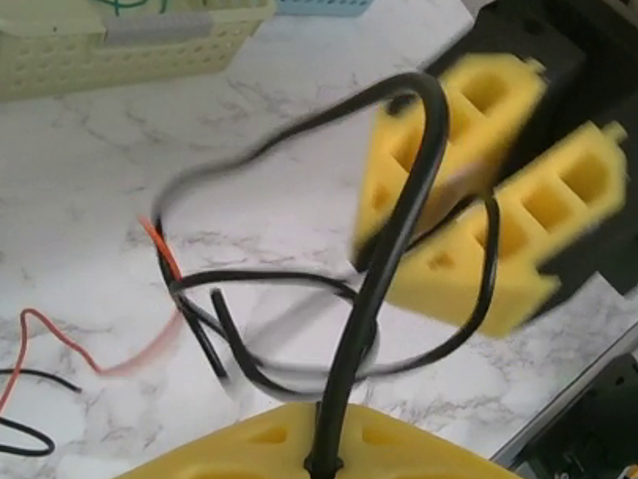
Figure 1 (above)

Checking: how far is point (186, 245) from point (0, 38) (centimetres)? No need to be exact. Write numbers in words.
Seventeen centimetres.
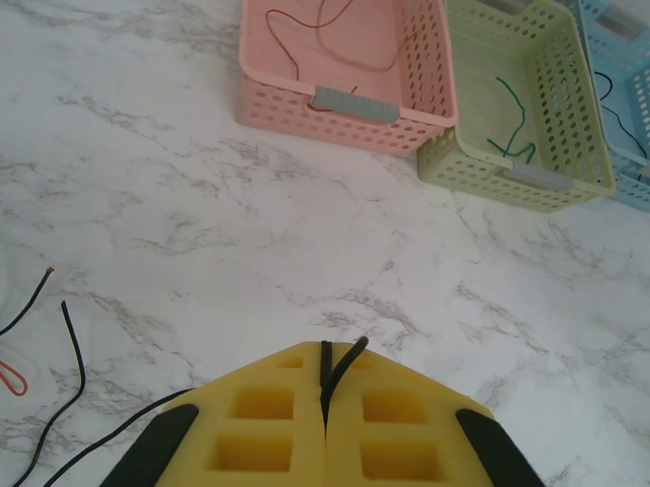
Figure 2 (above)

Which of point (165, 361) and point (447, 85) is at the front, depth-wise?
Point (165, 361).
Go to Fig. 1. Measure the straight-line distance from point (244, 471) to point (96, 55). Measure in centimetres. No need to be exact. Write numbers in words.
Forty centimetres.
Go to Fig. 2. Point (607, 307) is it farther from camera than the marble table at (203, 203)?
Yes.
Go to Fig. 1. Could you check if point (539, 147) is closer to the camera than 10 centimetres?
No.
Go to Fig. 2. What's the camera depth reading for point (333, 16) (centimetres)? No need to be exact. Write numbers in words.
Forty-eight centimetres.
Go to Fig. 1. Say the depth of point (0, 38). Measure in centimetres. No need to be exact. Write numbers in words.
Thirty-five centimetres.
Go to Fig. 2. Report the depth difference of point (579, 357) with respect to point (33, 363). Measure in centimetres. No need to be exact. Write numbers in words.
Seventeen centimetres.
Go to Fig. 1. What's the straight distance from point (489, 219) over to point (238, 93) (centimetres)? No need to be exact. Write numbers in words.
Forty-one centimetres.
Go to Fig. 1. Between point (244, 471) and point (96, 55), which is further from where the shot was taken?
Point (96, 55).
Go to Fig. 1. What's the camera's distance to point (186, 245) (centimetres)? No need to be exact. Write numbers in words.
Forty-three centimetres.
